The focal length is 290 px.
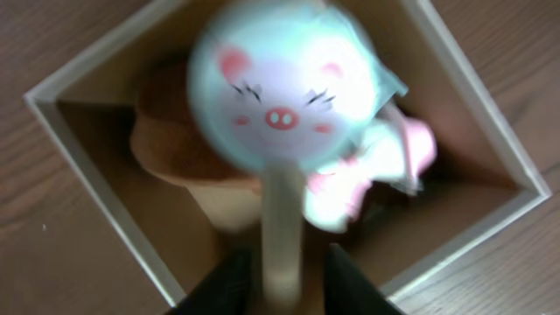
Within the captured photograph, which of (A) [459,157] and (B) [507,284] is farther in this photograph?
(B) [507,284]

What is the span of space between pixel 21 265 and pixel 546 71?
48.0 centimetres

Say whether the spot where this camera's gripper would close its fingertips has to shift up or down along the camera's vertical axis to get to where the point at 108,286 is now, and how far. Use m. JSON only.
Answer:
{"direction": "down", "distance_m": 0.079}

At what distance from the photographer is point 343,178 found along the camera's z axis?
19.3 centimetres

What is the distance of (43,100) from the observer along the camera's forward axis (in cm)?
13.9

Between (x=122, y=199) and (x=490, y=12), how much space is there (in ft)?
1.008

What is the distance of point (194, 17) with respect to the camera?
0.511ft

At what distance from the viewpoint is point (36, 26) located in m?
0.235

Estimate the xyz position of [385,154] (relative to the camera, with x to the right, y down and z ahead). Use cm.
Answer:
(7.0, -0.2, 19.2)

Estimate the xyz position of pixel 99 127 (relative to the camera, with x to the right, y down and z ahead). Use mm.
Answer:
(-110, -18, 169)

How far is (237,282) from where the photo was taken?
74 mm

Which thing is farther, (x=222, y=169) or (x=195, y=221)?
(x=195, y=221)

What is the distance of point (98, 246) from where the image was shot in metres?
0.245

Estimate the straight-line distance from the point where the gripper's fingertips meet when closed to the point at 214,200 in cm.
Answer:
15.6

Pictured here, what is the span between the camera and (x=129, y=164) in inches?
7.00

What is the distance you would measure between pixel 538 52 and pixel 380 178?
183 millimetres

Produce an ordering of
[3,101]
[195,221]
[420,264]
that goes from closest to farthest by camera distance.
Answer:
[420,264] → [195,221] → [3,101]

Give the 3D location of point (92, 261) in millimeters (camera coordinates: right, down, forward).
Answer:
(-166, 90, 245)

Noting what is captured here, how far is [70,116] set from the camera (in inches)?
5.82

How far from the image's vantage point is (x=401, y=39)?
15.7 centimetres

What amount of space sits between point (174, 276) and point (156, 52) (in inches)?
4.91

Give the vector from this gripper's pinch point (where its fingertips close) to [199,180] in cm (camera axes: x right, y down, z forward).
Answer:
(-4.5, -2.1, 6.4)

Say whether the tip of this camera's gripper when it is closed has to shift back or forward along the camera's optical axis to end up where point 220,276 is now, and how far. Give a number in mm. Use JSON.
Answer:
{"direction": "back", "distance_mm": 25}

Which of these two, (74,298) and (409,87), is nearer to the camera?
(409,87)

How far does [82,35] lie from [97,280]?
210 mm

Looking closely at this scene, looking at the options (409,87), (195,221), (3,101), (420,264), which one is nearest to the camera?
(420,264)
